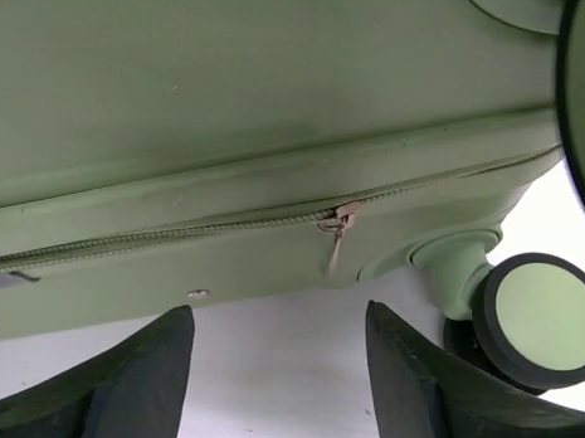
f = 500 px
### A mislabeled point sits on the wheel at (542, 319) although it was supposed to mark the luggage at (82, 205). Is the mistake an offset to the left or right?
right

### Which side of the wheel, left or right in the camera view, faces away from the luggage?
right

### If you ran a tape measure from the lens to each object, which of the wheel or the luggage would give the larger reading?
the wheel

### Would the luggage take up less of the picture if it were relocated to the wheel's position?
yes

